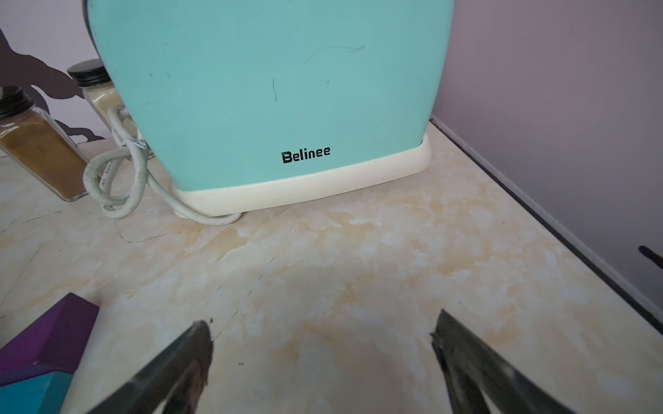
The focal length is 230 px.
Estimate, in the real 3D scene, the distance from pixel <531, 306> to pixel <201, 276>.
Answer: 26.3cm.
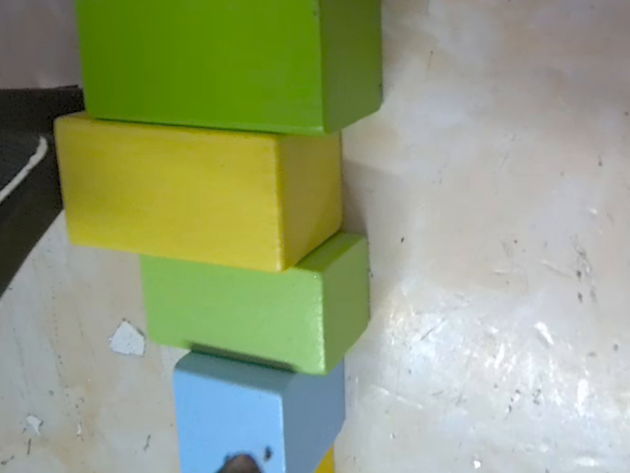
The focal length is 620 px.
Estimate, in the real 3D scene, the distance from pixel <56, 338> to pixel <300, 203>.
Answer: 12.1cm.
